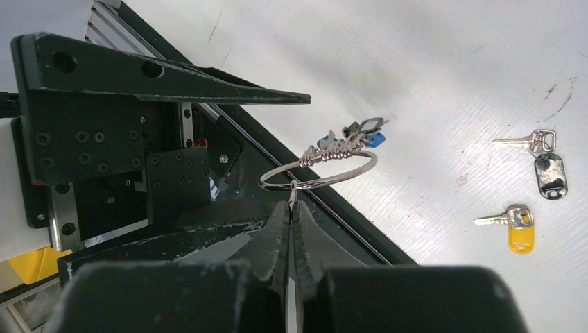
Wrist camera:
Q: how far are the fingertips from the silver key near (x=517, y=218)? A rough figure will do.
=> 30 cm
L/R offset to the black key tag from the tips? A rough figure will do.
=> right by 26 cm
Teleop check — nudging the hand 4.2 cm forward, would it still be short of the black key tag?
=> yep
